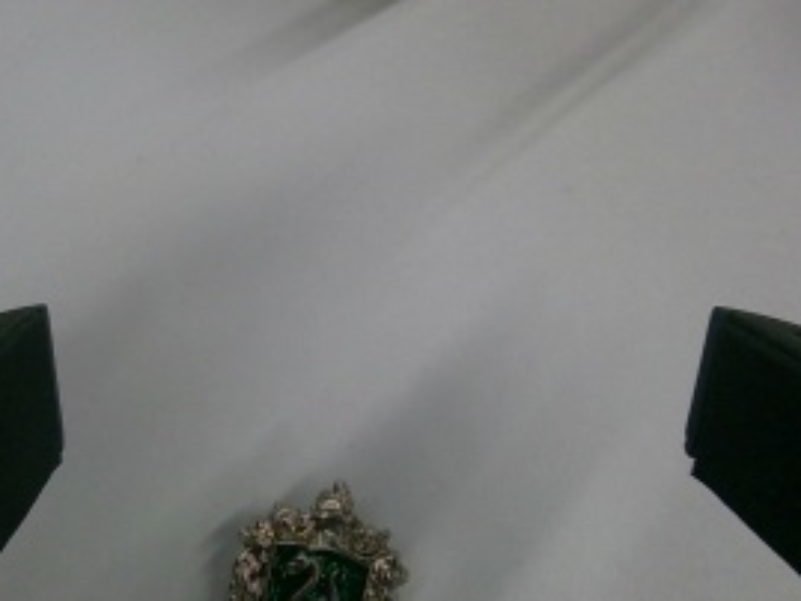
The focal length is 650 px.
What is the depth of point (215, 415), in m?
0.153
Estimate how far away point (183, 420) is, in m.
0.151
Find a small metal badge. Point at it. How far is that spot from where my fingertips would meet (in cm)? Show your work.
Where the fingertips would meet: pixel (370, 328), depth ≈ 11.4 cm
Small metal badge: pixel (317, 569), depth ≈ 12.7 cm
Ahead = object depth - fingertip depth = 12.7 - 11.4 = 1.3 cm
Right of the fingertips ≈ -0.9 cm
Down from the fingertips ≈ 4.8 cm
Total distance = √(ahead² + right² + down²) = √(1.3² + (-0.9)² + 4.8²) = 5.1 cm
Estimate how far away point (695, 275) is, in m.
0.190
